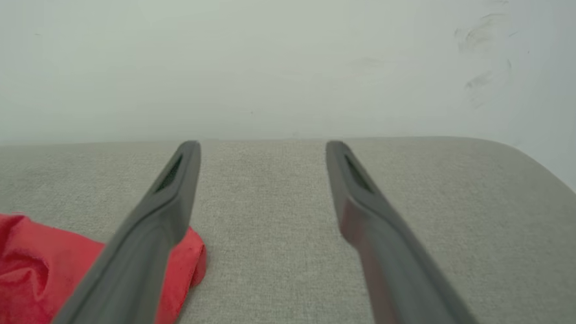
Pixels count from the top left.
Operator: Quick one: depth of the garment at x=7, y=265? [cm] A rough figure will do.
Robot: 23 centimeters
Operator: Depth reading at the surface at x=328, y=209? [cm] A rough figure will do.
Robot: 35 centimeters
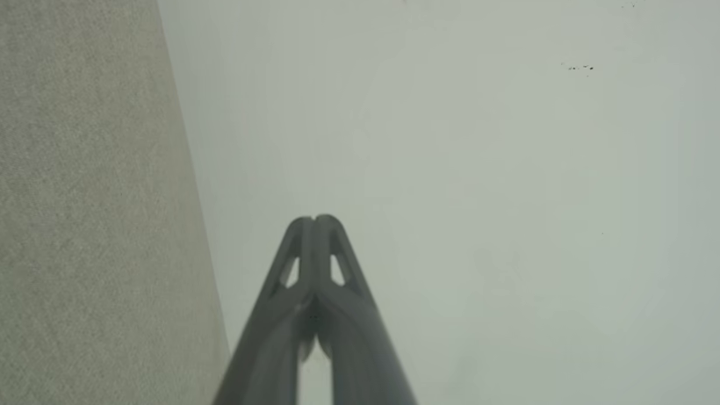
Operator: Quick one: depth of the surface at x=642, y=196? [cm] A rough figure will do.
Robot: 73 centimeters
Operator: Depth reading at the surface at x=529, y=122? [cm] A rough figure will do.
Robot: 66 centimeters
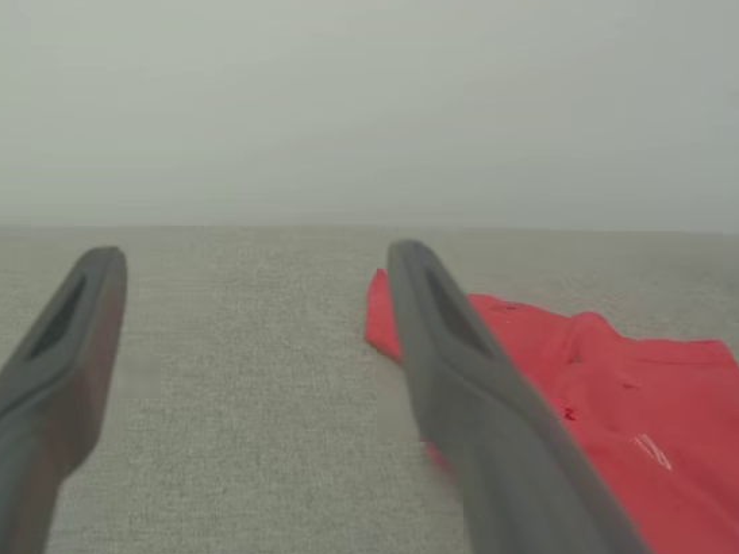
Operator: Quick one: depth of the surface at x=568, y=287? [cm] A rough figure will do.
Robot: 46 centimeters
Operator: Depth reading at the garment at x=696, y=454? [cm] A rough figure will do.
Robot: 28 centimeters
